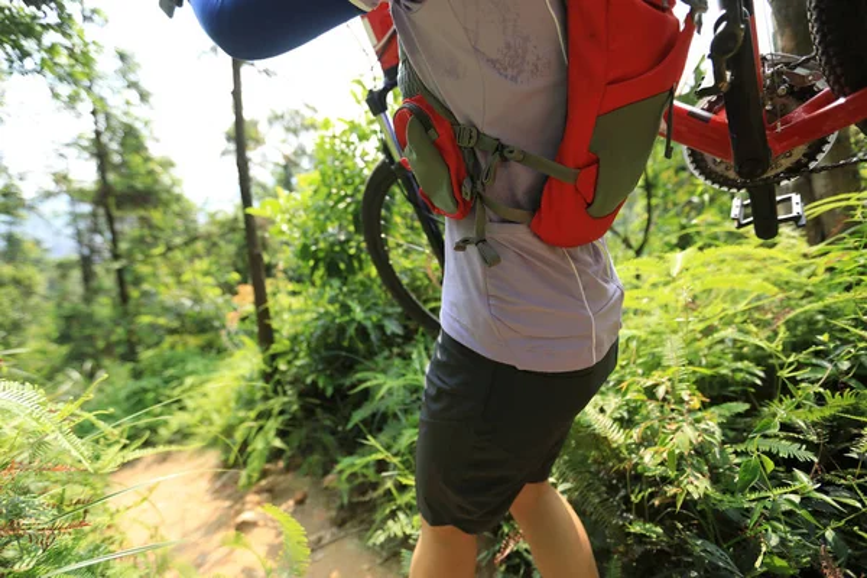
1. Is the bicycle wheel seen at (403,244) or is the bicycle fork seen at (393,161) the farther one from the camera?
the bicycle wheel
2. What's the bicycle tire seen at (380,249)'s width, in m?
0.05 m
3. How far apart, point to point, are the bicycle fork seen at (393,161) and the bicycle tire seen at (380,249), in m?
0.29 m
